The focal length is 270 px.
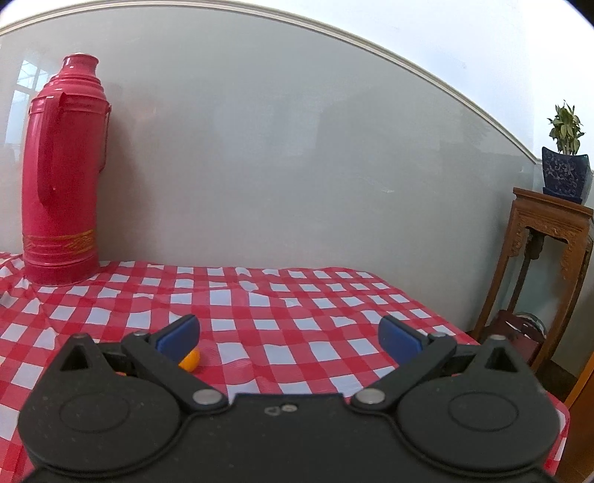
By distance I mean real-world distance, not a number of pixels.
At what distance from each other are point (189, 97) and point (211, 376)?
0.47 m

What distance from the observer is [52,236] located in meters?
0.29

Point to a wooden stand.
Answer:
[574, 263]

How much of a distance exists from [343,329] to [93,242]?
41.7 cm

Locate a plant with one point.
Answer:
(566,149)

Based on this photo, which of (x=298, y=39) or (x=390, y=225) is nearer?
(x=298, y=39)

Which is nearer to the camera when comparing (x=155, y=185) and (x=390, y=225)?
(x=155, y=185)

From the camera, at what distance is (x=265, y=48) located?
0.45 meters

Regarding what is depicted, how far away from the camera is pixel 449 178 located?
0.68 m

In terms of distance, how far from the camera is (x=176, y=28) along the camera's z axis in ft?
1.24

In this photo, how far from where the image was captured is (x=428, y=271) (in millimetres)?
749

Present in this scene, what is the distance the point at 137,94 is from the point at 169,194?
212 mm

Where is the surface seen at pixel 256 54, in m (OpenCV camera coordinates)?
(-0.066, -0.394, 0.446)

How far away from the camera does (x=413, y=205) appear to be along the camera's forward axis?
66.3cm

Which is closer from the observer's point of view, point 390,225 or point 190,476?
point 190,476

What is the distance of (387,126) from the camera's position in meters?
0.58

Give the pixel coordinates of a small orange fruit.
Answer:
(190, 359)

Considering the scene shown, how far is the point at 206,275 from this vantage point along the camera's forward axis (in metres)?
0.47

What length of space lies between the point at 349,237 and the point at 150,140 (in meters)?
0.47

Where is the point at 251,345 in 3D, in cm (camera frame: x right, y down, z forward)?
(-4.4, 10.7, 30.4)
